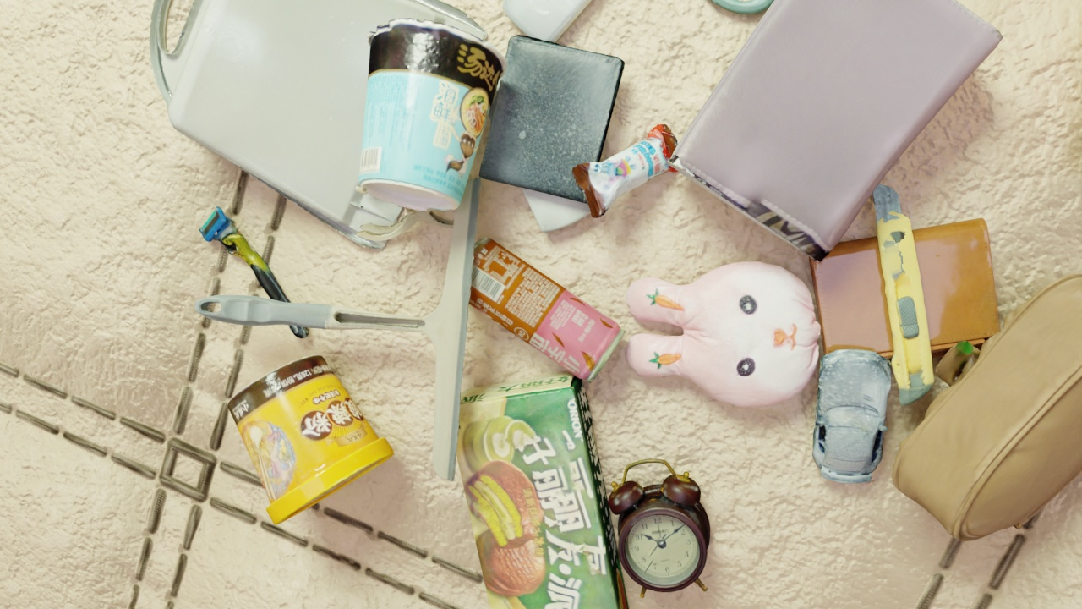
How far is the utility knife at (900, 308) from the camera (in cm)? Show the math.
Edge pixels: (892, 188), (917, 400)
True span parallel to the image plane ~ 16.5 cm
Span in the image = sqrt((917 - 892)**2 + (400 - 188)**2) = 213 px
Focal length ~ 780 px
Distance = focal length * true span / span in the image = 780 * 16.5 / 213 = 60.4 cm
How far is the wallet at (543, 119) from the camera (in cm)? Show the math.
Edge pixels: (568, 47), (533, 191)
True span parallel to the image plane ~ 12.1 cm
Span in the image = sqrt((568 - 533)**2 + (191 - 47)**2) = 148 px
Distance = focal length * true span / span in the image = 780 * 12.1 / 148 = 63.8 cm
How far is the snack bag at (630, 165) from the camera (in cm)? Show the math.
Edge pixels: (581, 190), (677, 141)
True span parallel to the image plane ~ 8.6 cm
Span in the image = sqrt((677 - 581)**2 + (190 - 141)**2) = 108 px
Distance = focal length * true span / span in the image = 780 * 8.6 / 108 = 62.1 cm
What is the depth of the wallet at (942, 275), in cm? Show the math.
Edge pixels: (816, 311), (994, 281)
True span parallel to the image plane ~ 14.4 cm
Span in the image = sqrt((994 - 816)**2 + (311 - 281)**2) = 181 px
Distance = focal length * true span / span in the image = 780 * 14.4 / 181 = 62.1 cm
